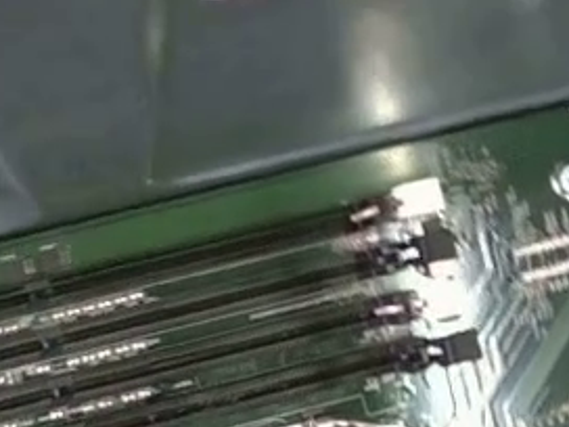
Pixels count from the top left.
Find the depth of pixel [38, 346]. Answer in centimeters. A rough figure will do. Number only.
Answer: 17
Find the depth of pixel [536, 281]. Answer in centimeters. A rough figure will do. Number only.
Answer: 19
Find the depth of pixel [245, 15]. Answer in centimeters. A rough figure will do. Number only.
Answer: 9
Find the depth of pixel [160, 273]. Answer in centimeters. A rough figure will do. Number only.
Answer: 17
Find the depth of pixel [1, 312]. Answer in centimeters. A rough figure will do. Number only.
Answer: 17
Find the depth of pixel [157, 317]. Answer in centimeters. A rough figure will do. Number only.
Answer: 17
